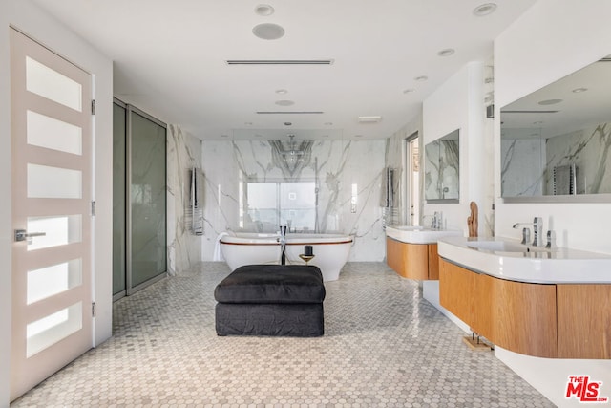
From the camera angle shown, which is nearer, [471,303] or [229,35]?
[471,303]

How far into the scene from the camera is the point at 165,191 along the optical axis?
536cm

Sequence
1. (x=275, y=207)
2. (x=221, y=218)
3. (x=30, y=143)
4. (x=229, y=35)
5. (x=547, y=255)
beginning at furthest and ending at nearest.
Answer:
(x=221, y=218) → (x=275, y=207) → (x=229, y=35) → (x=30, y=143) → (x=547, y=255)

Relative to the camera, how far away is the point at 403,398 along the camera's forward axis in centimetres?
197

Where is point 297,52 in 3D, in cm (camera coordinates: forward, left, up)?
(282, 7, 129)

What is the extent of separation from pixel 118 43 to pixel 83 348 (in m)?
2.43

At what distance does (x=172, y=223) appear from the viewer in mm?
5445

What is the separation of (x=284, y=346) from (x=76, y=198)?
2000 mm

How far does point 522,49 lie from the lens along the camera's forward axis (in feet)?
7.46

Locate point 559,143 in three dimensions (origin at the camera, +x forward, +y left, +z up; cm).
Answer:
(197, -151, 36)

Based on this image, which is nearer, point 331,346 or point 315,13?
point 315,13

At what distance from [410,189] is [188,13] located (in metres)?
4.43

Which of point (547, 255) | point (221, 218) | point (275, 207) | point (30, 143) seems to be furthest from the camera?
point (221, 218)

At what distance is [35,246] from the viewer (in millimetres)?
2166

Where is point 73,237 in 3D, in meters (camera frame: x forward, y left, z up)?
(2.53, 1.76, -0.25)

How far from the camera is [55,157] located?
2312mm

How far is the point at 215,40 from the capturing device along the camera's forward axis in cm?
262

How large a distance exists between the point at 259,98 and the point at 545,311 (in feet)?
11.5

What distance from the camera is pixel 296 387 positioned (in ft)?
6.92

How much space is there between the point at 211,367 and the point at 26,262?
54.1 inches

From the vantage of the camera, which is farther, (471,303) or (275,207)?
(275,207)

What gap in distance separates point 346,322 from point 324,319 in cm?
24

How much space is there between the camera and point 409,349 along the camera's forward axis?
104 inches
